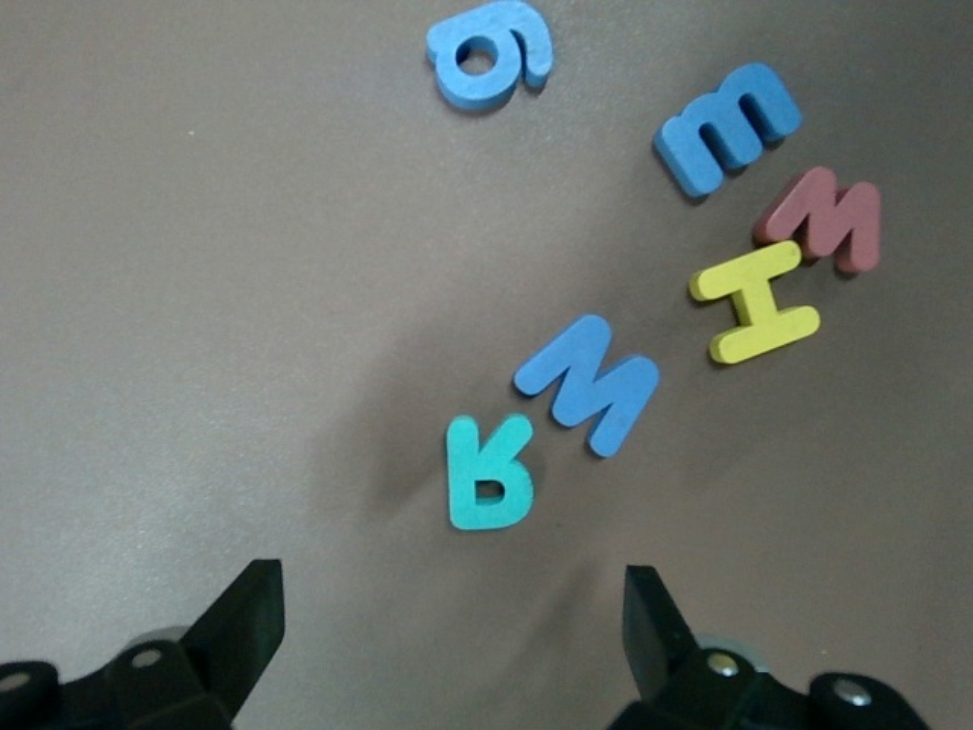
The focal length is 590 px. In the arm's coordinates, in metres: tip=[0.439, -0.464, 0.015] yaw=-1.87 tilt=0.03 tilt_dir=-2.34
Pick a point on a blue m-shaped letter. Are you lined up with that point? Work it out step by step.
Blue m-shaped letter: at (616, 394)
Spot straight below the gripper: (456, 560)
Error right in the picture ≈ 0.048 m
Error up in the picture ≈ 0.054 m
Picture right, in the arm's axes = (cos(yaw), sin(yaw)) = (cos(-1.87), sin(-1.87)) = (-0.295, -0.956)
Picture up, in the arm's axes = (-sin(yaw), cos(yaw)) = (0.956, -0.295)
Move = error right × picture right + error up × picture up = 0.048 × (-0.295, -0.956) + 0.054 × (0.956, -0.295) = (0.037, -0.062) m
Goal = tip + move = (0.439, -0.464) + (0.037, -0.062) = (0.476, -0.526) m
Length of the move = √(0.037² + (-0.062)²) = 0.072 m
Lined up (within 0.02 m)? 0.072 ≥ 0.02, so no
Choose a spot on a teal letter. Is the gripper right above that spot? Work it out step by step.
Teal letter: at (472, 464)
Spot straight below the gripper: (456, 560)
Error right in the picture ≈ 0.005 m
Error up in the picture ≈ 0.033 m
Picture right, in the arm's axes = (cos(yaw), sin(yaw)) = (cos(-1.87), sin(-1.87)) = (-0.295, -0.956)
Picture up, in the arm's axes = (-sin(yaw), cos(yaw)) = (0.956, -0.295)
Move = error right × picture right + error up × picture up = 0.005 × (-0.295, -0.956) + 0.033 × (0.956, -0.295) = (0.030, -0.015) m
Goal = tip + move = (0.439, -0.464) + (0.030, -0.015) = (0.469, -0.479) m
Length of the move = √(0.030² + (-0.015)²) = 0.034 m
Lined up (within 0.02 m)? 0.034 ≥ 0.02, so no
